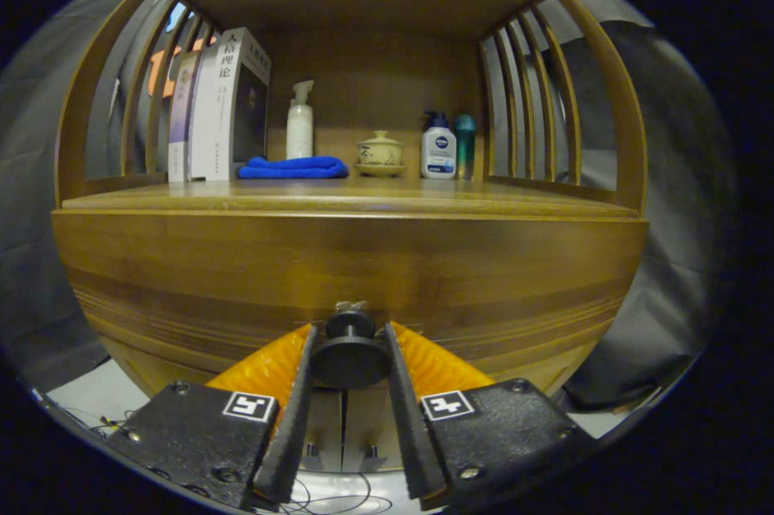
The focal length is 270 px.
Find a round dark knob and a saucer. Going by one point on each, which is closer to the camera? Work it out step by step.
Round dark knob: at (350, 357), depth ≈ 10.4 cm
Saucer: at (380, 172), depth ≈ 39.9 cm
Comparison: 10.4 < 39.9
Closer: round dark knob
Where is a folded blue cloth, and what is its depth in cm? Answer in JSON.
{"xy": [294, 167], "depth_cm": 32.9}
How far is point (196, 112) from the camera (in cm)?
28.9
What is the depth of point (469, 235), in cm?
12.6
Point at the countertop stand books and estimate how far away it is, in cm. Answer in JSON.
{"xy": [218, 108], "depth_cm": 28.9}
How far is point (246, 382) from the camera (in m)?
0.077
